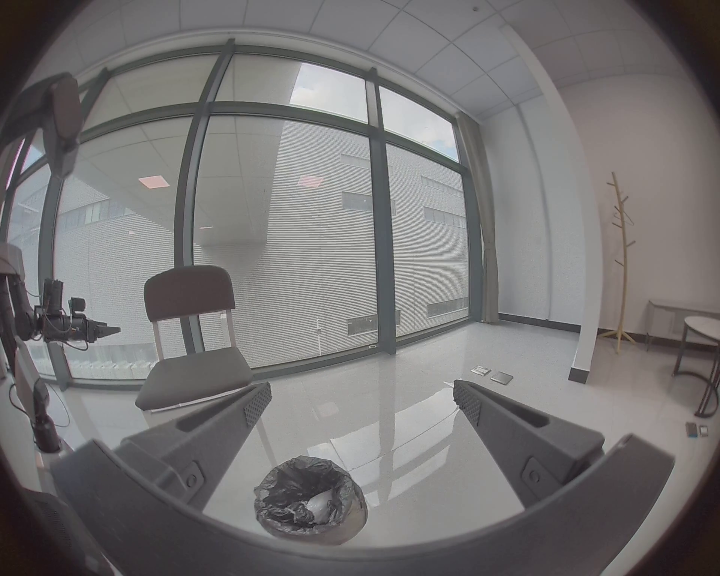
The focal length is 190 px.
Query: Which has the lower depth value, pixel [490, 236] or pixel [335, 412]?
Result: pixel [335, 412]
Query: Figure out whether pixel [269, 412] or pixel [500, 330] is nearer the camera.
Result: pixel [269, 412]
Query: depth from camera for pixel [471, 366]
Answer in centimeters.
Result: 128 cm
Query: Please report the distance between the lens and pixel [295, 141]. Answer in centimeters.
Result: 130 cm
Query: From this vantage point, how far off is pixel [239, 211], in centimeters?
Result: 115 cm
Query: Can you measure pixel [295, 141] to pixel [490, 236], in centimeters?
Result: 242 cm
